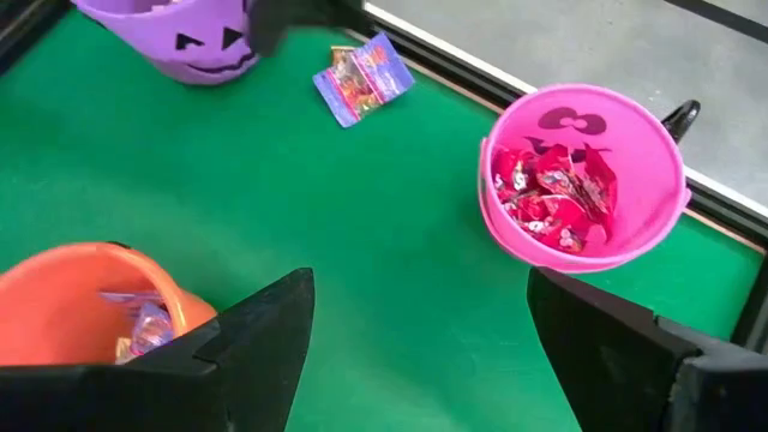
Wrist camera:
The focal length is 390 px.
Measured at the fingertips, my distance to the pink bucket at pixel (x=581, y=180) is 315 millimeters.
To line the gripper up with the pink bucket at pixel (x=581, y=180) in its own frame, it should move 170 millimeters right and 41 millimeters down.
